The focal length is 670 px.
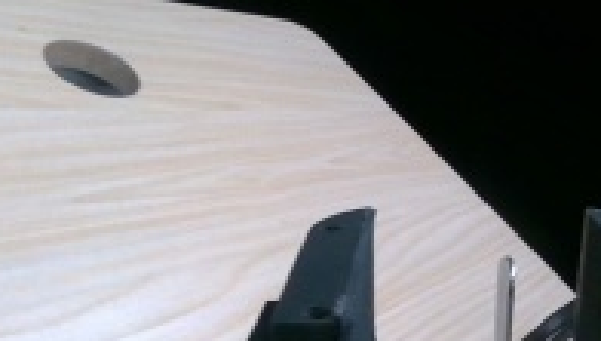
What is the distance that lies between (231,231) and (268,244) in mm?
20

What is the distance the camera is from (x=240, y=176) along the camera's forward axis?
0.374 metres

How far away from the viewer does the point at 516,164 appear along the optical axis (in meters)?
1.334

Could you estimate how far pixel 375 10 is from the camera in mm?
1551

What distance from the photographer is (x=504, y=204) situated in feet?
4.449

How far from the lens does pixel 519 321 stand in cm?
39.7

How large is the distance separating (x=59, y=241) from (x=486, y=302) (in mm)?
241

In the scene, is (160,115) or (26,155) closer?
(26,155)

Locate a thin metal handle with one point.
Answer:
(507, 311)

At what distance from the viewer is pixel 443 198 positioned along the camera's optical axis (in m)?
0.472

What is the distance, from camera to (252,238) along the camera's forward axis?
337mm

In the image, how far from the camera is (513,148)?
133.7cm

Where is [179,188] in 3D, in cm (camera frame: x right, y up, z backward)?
(-5.7, -1.0, -34.1)

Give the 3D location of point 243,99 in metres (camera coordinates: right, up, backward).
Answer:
(-0.034, 0.044, -0.443)

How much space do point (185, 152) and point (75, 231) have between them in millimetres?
92

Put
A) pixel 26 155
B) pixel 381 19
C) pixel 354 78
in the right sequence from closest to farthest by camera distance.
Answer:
pixel 26 155 → pixel 354 78 → pixel 381 19

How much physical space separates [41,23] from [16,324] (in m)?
0.211

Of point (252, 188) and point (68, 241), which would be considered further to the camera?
point (252, 188)
